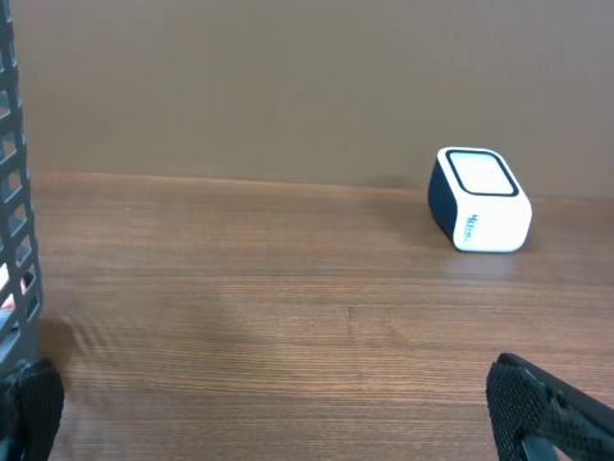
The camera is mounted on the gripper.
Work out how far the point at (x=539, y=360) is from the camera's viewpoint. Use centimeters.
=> 35.8 centimeters
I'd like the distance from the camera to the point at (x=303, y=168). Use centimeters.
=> 62.8 centimeters
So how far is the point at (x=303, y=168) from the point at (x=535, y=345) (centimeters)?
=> 37.9 centimeters
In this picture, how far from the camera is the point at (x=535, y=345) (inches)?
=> 14.7 inches
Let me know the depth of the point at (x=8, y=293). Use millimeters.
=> 239 millimeters
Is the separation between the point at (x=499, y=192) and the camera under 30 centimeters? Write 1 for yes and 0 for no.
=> 0
